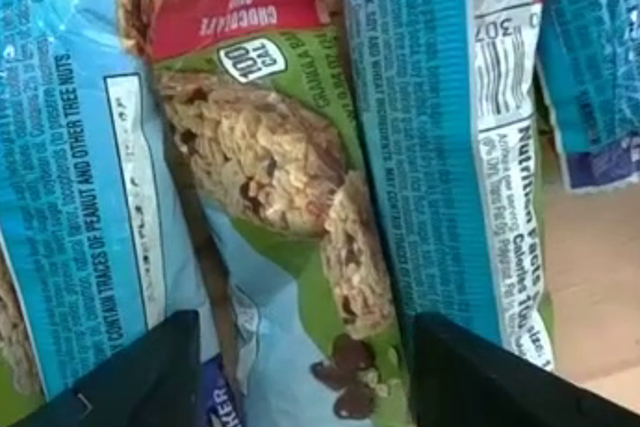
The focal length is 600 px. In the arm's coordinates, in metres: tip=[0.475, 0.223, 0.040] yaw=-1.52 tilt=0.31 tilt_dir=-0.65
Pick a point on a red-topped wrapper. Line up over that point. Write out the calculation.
Red-topped wrapper: pixel (275, 171)
Going straight down, the gripper lands at: (307, 337)
Error right in the picture ≈ -0.007 m
Error up in the picture ≈ 0.030 m
Picture right, in the arm's axes = (cos(yaw), sin(yaw)) = (cos(-1.52), sin(-1.52)) = (0.051, -0.999)
Picture up, in the arm's axes = (-sin(yaw), cos(yaw)) = (0.999, 0.051)
Move = error right × picture right + error up × picture up = -0.007 × (0.051, -0.999) + 0.030 × (0.999, 0.051) = (0.030, 0.009) m
Goal = tip + move = (0.475, 0.223) + (0.030, 0.009) = (0.505, 0.232) m
Distance to move = √(0.030² + 0.009²) = 0.031 m
Lined up before the move (within 0.02 m)? 0.031 ≥ 0.02, so no
